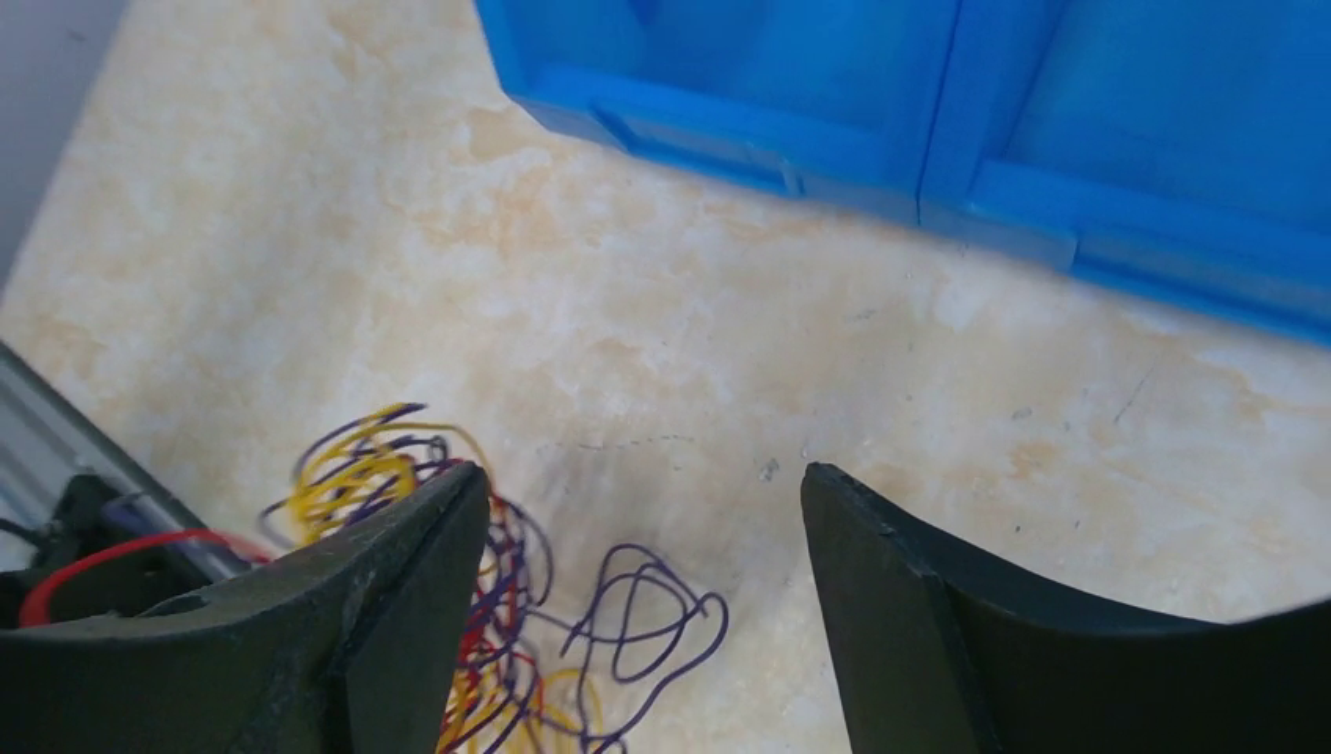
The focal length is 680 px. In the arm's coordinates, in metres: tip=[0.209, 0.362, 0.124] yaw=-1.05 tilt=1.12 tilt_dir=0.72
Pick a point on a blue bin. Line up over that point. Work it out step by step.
Blue bin: pixel (700, 62)
Going straight down, the gripper lands at: (763, 497)
Error right in the picture ≈ -0.017 m
Error up in the picture ≈ 0.173 m
Picture right, in the arm's axes = (cos(yaw), sin(yaw)) = (cos(-1.05), sin(-1.05)) = (0.498, -0.867)
Picture up, in the arm's axes = (-sin(yaw), cos(yaw)) = (0.867, 0.498)
Move = error right · picture right + error up · picture up = -0.017 · (0.498, -0.867) + 0.173 · (0.867, 0.498) = (0.142, 0.101) m
Target = tip + move = (0.209, 0.362) + (0.142, 0.101) = (0.351, 0.463) m
Distance to move = √(0.142² + 0.101²) = 0.174 m
Lined up already (within 0.02 m)? 0.174 ≥ 0.02, so no
